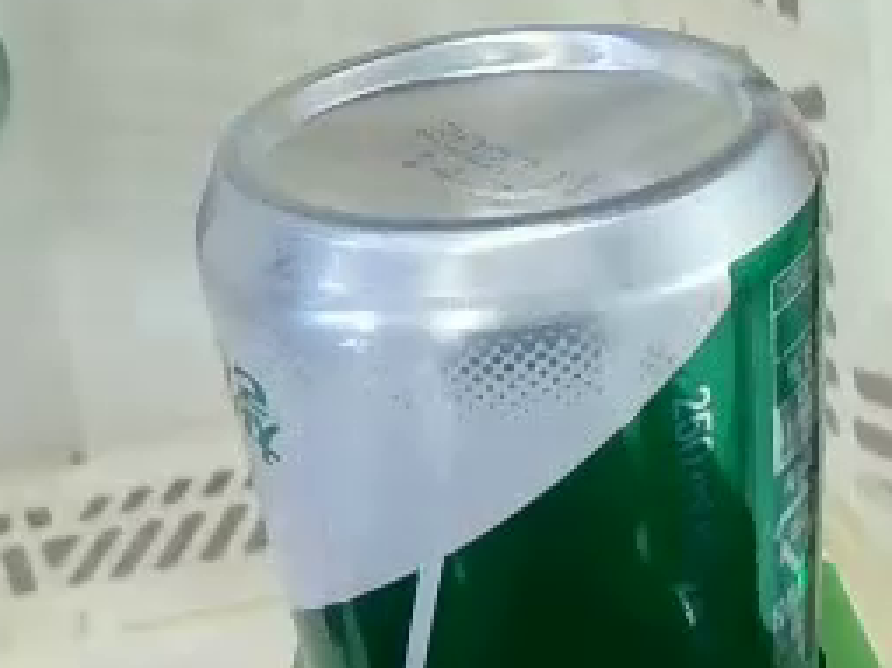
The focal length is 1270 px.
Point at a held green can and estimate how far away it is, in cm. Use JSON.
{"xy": [536, 452], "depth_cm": 8.3}
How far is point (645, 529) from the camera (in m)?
0.086
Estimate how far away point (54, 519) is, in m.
0.320
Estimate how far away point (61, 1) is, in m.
0.312
